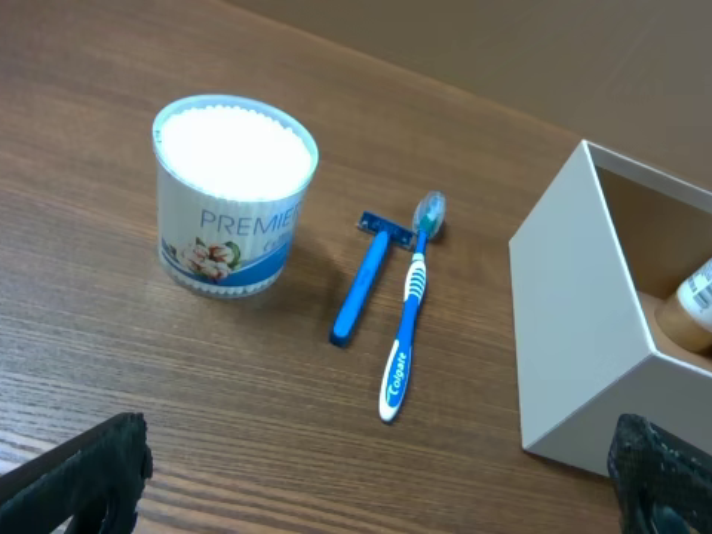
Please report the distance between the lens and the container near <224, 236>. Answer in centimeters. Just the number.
23.7
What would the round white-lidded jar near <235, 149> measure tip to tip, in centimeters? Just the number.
10.8
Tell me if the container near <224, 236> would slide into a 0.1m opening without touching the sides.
Yep
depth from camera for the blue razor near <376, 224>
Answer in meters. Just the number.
0.350
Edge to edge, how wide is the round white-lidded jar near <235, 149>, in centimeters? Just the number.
6.9
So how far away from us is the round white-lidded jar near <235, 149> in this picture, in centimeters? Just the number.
24.0
